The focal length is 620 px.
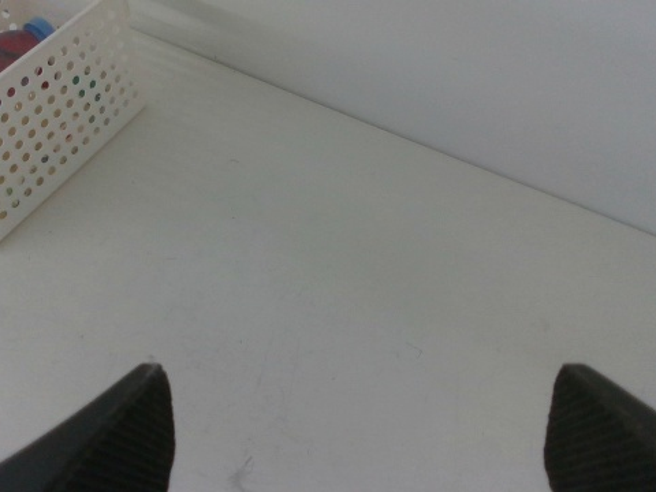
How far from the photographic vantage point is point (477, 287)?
21.74 inches

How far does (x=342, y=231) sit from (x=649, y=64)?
28.8 cm

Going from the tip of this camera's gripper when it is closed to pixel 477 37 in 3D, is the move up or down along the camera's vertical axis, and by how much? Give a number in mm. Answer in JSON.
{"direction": "up", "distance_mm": 208}

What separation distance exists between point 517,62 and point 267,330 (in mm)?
310

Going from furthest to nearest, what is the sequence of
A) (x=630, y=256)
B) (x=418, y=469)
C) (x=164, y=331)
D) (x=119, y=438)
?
(x=630, y=256), (x=164, y=331), (x=418, y=469), (x=119, y=438)

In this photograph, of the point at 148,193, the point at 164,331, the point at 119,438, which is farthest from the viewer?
the point at 148,193

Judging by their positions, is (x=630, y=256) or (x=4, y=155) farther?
(x=630, y=256)

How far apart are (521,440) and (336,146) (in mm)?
345

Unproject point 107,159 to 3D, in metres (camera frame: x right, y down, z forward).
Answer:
(-0.227, -0.089, 0.638)

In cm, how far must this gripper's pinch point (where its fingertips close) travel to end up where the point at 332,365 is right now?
39.6

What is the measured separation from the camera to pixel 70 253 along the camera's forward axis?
22.50 inches

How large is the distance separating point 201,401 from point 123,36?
1.162ft

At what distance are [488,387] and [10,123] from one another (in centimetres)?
44.7

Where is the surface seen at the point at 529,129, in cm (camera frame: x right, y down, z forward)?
(18.5, -10.8, 57.1)

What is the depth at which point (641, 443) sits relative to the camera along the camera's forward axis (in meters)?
0.087

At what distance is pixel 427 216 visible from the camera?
0.603 meters

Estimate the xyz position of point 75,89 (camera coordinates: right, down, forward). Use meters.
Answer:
(-0.231, -0.143, 0.568)

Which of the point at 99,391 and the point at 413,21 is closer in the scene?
the point at 99,391

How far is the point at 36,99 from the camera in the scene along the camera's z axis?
530 mm

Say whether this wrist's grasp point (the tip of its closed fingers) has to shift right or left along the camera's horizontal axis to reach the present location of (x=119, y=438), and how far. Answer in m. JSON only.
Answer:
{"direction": "left", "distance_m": 0.037}

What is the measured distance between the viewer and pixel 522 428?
18.60 inches

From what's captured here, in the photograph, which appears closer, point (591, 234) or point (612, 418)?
point (612, 418)

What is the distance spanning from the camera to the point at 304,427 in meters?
0.477

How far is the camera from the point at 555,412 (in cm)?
11.5

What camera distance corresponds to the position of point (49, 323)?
53.2cm

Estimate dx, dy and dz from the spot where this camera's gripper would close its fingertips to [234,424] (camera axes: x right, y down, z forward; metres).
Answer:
(-0.079, 0.107, 0.360)

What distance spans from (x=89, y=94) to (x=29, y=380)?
0.267 meters
